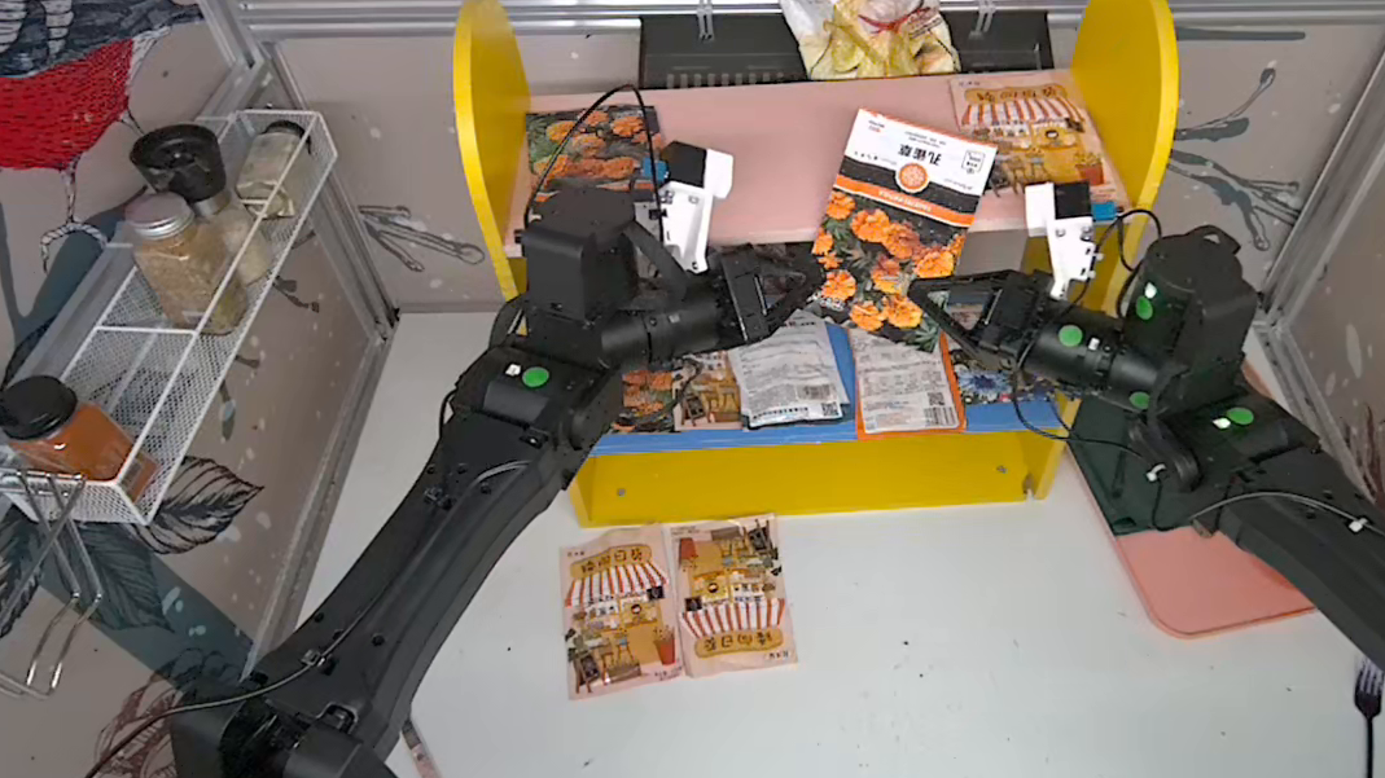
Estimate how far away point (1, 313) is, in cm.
70.4
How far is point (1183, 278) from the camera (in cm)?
57.0
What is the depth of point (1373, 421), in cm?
109.5
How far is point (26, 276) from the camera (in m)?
0.723
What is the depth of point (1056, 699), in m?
0.897
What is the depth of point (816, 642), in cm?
93.5
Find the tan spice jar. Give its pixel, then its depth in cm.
(183, 258), 72.5 cm
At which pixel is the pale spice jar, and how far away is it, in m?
(271, 181), 0.850 m
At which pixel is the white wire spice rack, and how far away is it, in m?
(101, 427), 0.642 m
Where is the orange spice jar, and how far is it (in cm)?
(39, 418), 59.7 cm
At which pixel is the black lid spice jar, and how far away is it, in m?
(187, 161), 0.744 m
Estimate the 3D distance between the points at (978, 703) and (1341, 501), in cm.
45.4
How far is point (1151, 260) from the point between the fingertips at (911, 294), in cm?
18.5
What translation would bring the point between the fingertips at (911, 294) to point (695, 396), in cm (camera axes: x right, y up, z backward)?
-18.5, -8.1, -23.3
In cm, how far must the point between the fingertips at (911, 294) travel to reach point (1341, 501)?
31.4
